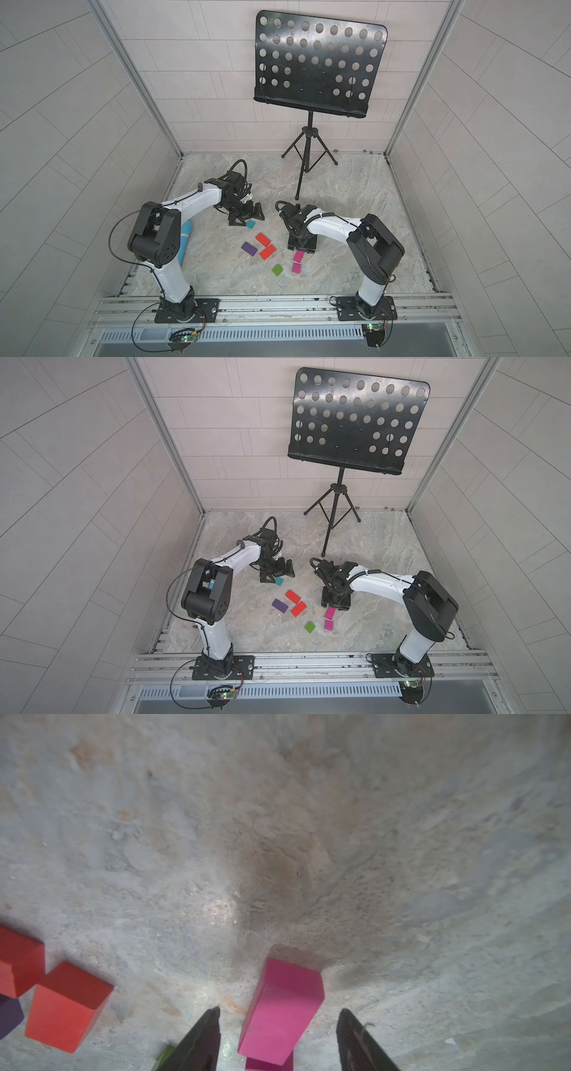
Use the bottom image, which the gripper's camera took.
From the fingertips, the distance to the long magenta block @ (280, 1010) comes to 0.002 m.
